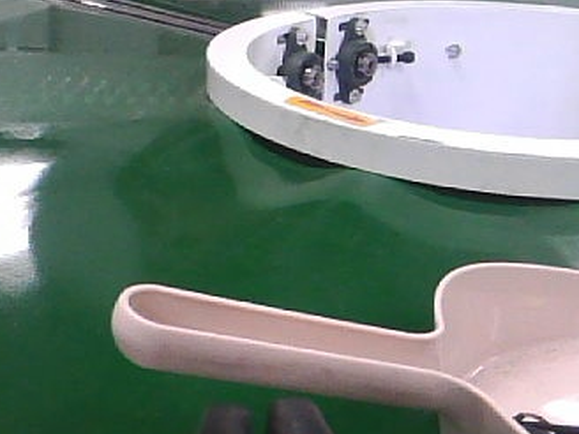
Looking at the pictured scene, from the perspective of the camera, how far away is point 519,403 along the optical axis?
402mm

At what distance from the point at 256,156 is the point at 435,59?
1.749 ft

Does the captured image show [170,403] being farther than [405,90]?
No

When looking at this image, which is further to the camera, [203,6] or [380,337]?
[203,6]

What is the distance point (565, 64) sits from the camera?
1.139 metres

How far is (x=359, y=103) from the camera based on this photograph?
1125mm

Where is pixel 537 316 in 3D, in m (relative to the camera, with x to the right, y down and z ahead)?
(0.121, 0.049, 0.434)

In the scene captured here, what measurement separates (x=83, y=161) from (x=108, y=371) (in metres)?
0.287

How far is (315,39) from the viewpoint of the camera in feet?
3.385

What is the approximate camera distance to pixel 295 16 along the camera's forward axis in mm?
1017

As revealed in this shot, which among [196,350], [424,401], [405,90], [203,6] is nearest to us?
[196,350]

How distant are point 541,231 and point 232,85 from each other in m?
0.295

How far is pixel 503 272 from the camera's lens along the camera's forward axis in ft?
1.369

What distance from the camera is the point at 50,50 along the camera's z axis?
0.990 metres

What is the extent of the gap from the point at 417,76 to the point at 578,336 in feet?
2.449

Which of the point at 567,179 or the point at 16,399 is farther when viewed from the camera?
the point at 567,179

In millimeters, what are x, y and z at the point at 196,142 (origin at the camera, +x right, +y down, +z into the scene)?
(-77, -61, 717)

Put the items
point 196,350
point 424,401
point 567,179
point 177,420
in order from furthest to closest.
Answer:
point 567,179
point 177,420
point 424,401
point 196,350

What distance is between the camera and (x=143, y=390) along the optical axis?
1.301ft

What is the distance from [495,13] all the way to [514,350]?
80.9 centimetres

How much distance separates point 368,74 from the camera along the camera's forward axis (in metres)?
1.103

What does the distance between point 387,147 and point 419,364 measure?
1.105 ft

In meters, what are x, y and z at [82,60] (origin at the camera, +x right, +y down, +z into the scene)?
(-0.226, -0.169, 0.951)
